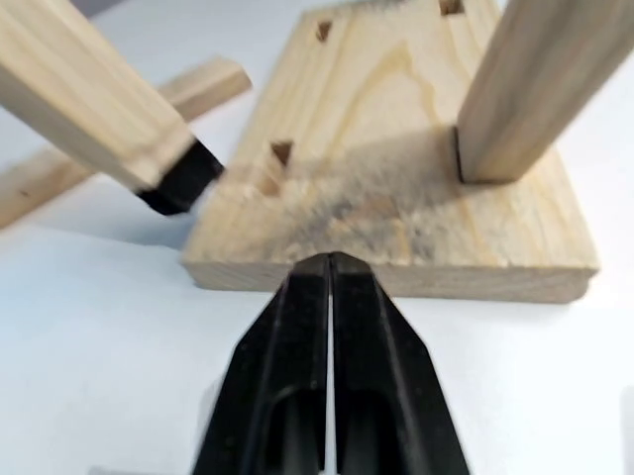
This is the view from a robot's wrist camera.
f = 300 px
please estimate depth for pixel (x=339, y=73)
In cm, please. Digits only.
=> 16.7
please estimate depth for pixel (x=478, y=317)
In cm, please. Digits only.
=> 10.4
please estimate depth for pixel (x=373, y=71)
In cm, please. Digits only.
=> 15.9
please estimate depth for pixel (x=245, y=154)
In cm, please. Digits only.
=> 14.6
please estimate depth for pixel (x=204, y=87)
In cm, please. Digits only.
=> 21.4
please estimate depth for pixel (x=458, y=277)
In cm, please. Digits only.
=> 9.7
